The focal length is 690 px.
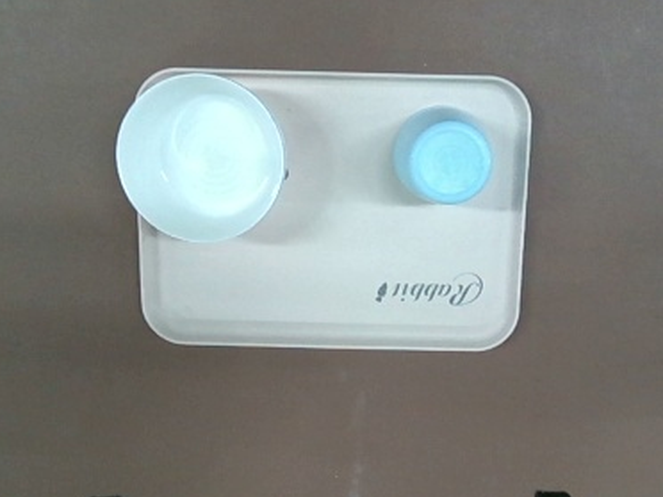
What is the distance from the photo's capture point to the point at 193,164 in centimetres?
53.8

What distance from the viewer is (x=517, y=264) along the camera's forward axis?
554 mm

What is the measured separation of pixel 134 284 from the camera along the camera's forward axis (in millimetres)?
576

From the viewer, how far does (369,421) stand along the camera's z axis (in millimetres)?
588

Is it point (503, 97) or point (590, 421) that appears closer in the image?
point (503, 97)

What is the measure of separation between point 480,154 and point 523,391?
9.02 inches

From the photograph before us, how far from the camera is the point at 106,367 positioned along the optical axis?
1.941 ft

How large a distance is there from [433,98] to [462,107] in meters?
0.02

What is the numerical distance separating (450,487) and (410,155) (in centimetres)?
30.6

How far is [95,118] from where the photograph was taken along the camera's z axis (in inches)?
21.75

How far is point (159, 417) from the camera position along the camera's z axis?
597mm

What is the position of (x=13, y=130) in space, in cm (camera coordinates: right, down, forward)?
(-25.0, -9.3, 55.8)

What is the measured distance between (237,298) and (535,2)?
331 millimetres

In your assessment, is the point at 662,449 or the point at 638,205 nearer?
the point at 638,205

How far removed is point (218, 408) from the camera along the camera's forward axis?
593 millimetres

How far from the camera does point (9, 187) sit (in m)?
0.57

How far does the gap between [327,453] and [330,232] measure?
0.19 m

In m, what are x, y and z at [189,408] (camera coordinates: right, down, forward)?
(-0.119, 0.136, 0.595)

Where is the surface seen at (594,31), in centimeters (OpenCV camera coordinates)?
(20.3, -16.8, 51.8)

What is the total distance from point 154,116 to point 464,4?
0.25 m

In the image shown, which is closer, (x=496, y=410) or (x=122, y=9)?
(x=122, y=9)
